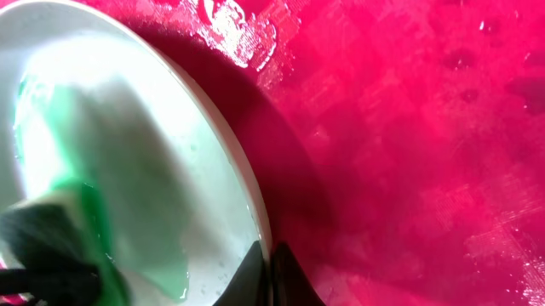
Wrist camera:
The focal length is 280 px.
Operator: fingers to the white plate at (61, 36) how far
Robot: 12.7 centimeters
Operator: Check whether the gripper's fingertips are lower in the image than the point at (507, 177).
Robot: yes
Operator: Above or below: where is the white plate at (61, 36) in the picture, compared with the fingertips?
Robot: above
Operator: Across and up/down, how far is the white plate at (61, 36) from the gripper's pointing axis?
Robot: left: 9.1 centimeters, up: 6.7 centimeters
